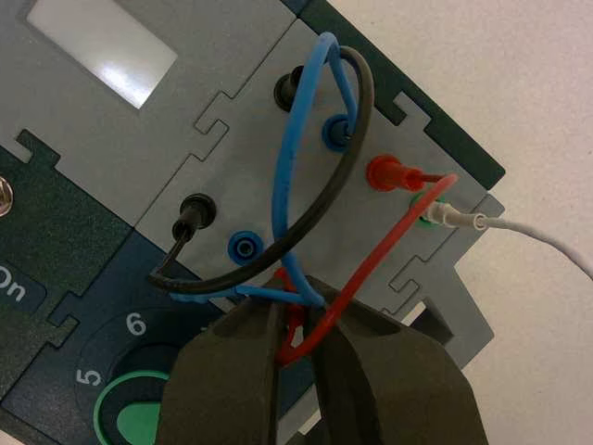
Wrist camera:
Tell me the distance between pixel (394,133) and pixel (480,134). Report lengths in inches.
4.6 inches
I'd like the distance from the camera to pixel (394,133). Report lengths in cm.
15.0 centimeters
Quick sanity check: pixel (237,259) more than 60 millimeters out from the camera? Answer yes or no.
yes
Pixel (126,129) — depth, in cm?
14.1 centimeters
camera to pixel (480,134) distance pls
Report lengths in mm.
241 millimeters
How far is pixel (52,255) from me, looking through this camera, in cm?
14.7 centimeters
